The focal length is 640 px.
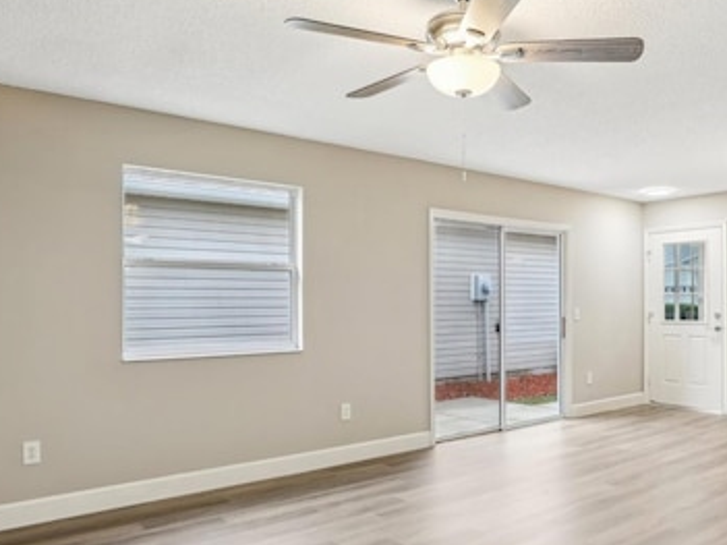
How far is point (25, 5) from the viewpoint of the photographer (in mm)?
3034

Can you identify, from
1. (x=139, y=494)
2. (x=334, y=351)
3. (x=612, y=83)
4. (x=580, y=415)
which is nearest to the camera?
(x=612, y=83)

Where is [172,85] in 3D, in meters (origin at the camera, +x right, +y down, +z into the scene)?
(-1.05, -1.06, 3.97)

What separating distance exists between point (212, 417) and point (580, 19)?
3.42m

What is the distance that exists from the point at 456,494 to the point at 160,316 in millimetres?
2315

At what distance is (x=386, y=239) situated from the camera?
214 inches

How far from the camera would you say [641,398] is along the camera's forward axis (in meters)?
7.29

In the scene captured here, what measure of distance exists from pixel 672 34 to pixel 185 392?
362 centimetres

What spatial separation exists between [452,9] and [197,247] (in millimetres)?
2650

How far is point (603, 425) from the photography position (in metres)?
6.10

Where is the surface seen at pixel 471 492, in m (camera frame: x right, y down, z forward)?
(0.73, 1.48, 4.17)

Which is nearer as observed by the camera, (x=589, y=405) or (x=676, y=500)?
(x=676, y=500)

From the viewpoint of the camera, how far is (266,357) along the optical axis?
4826mm

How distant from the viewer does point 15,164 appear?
409 centimetres

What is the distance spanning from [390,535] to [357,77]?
2.54 metres

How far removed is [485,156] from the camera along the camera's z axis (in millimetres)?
5442

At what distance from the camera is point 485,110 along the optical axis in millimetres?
4155

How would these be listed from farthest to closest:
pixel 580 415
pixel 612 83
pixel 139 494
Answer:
1. pixel 580 415
2. pixel 139 494
3. pixel 612 83

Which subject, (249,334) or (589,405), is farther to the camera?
(589,405)

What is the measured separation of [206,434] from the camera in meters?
4.55

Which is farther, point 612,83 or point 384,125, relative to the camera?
point 384,125

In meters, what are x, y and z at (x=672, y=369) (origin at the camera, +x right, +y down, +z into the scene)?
(3.69, 1.16, 7.12)

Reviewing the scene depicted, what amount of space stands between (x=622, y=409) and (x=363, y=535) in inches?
181
